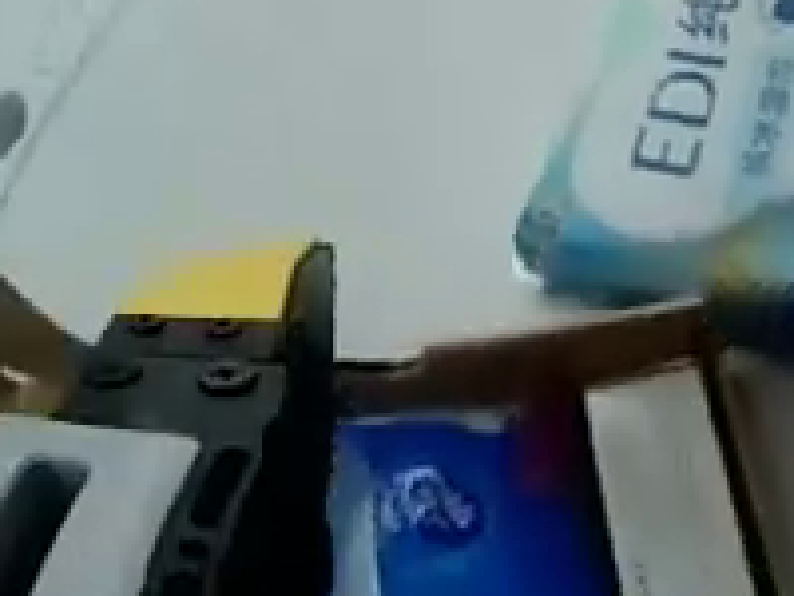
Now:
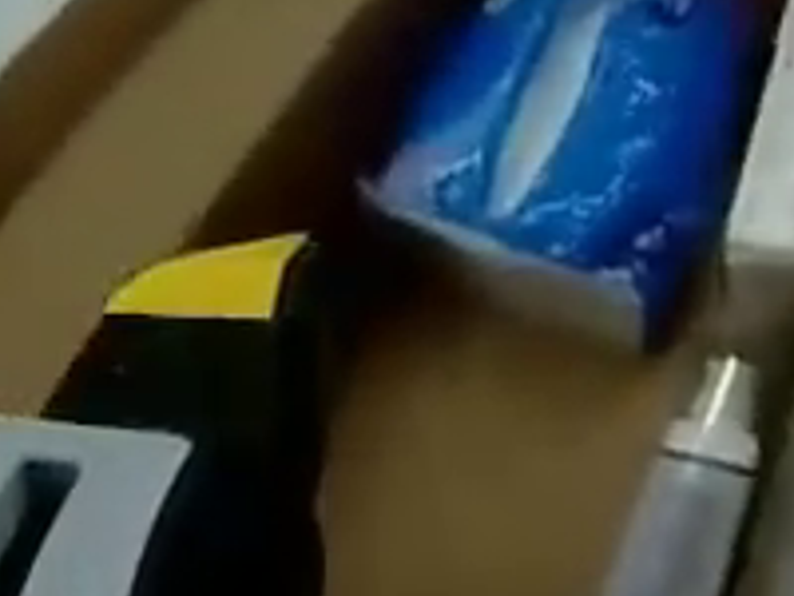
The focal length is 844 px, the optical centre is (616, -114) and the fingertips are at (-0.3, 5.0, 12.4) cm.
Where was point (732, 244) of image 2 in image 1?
out of view
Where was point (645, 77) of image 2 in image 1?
out of view
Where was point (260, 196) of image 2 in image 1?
out of view
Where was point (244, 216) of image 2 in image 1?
out of view
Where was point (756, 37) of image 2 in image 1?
[578, 518]
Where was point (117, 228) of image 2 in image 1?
out of view
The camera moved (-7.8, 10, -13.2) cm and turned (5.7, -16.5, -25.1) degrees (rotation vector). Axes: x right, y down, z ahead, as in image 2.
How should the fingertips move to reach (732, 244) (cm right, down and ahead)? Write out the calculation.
Same point in image 1: out of view, so can't triangulate
Depth ~ 20.7 cm
Right of the camera ~ 3.1 cm
Down from the camera ~ 9.4 cm
Offset = (right, down, depth) - fingertips = (3.1, 9.4, 20.7) - (-0.3, 5.0, 12.4) = (3.4, 4.4, 8.3) cm
Between the fingers? no
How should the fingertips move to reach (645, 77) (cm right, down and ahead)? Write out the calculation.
Same point in image 1: out of view, so can't triangulate
Depth ~ 26.3 cm
Right of the camera = (x - centre x) * depth / focal length = (645 - 616) * 26.3 / 844 = 0.9 cm
Down from the camera = (y - centre y) * depth / focal length = (77 - (-114)) * 26.3 / 844 = 6.0 cm
Offset = (right, down, depth) - fingertips = (0.9, 6.0, 26.3) - (-0.3, 5.0, 12.4) = (1.2, 1.0, 13.9) cm
Between the fingers? no
